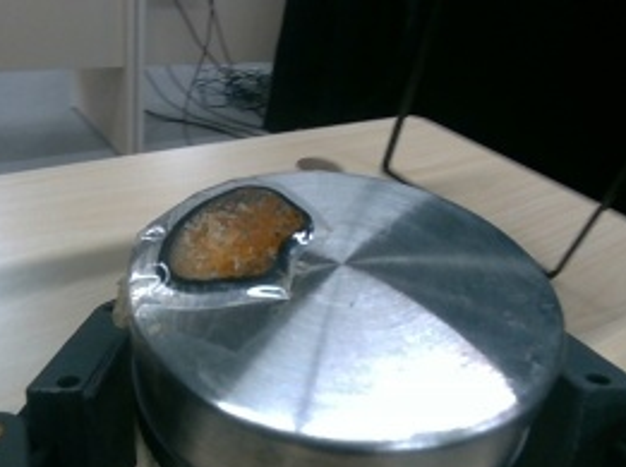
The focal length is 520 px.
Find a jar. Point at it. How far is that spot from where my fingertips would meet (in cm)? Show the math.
Where the fingertips would meet: pixel (310, 322), depth ≈ 11.4 cm
Jar: pixel (341, 317), depth ≈ 7.2 cm
Ahead = object depth - fingertip depth = 7.2 - 11.4 = -4.2 cm
Right of the fingertips ≈ 0.1 cm
Down from the fingertips ≈ -0.3 cm
Straight-line distance = sqrt(ahead^2 + right^2 + down^2) = sqrt((-4.2)^2 + 0.1^2 + (-0.3)^2) = 4.2 cm
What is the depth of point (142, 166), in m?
0.54
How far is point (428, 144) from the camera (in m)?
0.73
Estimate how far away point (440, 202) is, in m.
0.09
